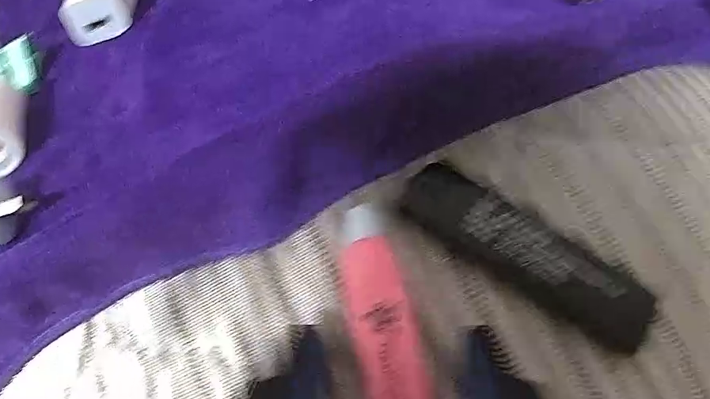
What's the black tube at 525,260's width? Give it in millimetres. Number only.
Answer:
20
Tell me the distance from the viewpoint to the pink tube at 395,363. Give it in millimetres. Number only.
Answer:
115
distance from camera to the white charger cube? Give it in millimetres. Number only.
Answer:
166
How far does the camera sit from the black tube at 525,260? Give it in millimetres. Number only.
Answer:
125
